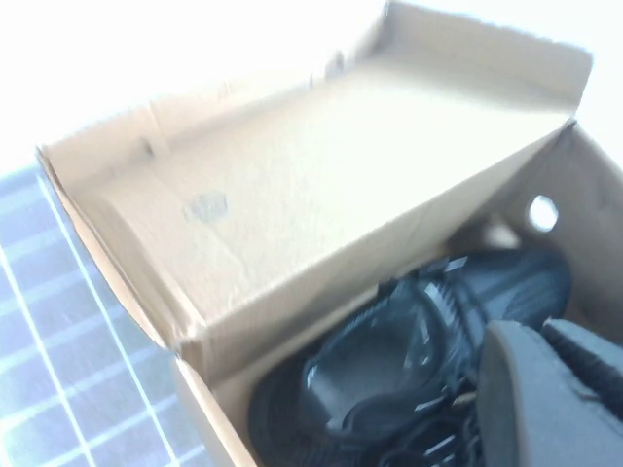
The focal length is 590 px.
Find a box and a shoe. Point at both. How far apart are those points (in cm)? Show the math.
Box: pixel (243, 208), depth ~ 36.7 cm
Shoe: pixel (384, 372), depth ~ 35.6 cm
Difference across the image ~ 13.1 cm
Depth difference = 36.7 - 35.6 = 1.1 cm
Distance = sqrt(difference across the image**2 + depth difference**2) = sqrt(13.1**2 + 1.1**2) = 13.1 cm
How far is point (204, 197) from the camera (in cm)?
38.0
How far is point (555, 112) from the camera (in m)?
0.41
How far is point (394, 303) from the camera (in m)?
0.38
